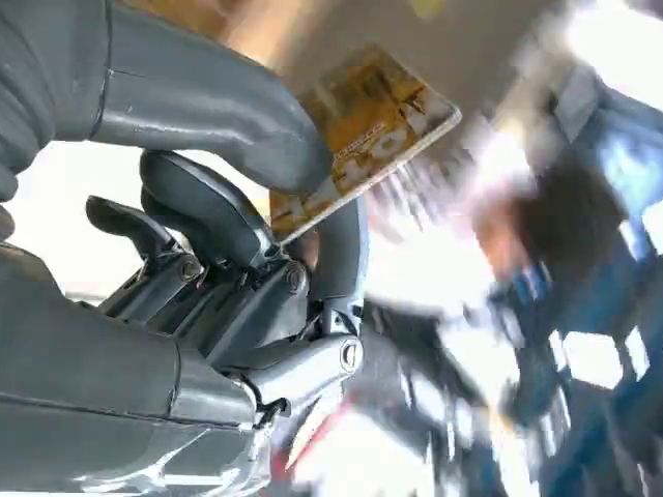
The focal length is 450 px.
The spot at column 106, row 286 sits 20 inches from the camera.
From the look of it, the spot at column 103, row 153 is 16 inches from the camera.
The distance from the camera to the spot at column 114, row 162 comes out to 17 inches.
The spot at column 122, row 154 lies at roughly 17 inches from the camera.
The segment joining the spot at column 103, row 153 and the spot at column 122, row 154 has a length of 1 inch.
